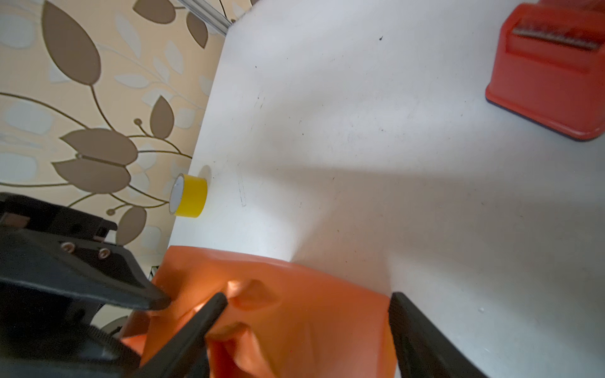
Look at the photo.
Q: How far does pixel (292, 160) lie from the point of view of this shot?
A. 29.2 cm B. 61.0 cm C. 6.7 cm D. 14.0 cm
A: A
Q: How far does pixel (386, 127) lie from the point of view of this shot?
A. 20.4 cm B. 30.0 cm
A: A
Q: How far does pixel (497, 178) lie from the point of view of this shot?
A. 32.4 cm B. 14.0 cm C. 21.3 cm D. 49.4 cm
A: B
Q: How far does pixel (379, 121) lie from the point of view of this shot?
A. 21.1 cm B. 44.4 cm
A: A
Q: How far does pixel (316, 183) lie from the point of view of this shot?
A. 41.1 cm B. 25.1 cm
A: B
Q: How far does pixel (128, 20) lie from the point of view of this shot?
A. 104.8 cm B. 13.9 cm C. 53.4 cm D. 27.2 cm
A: C
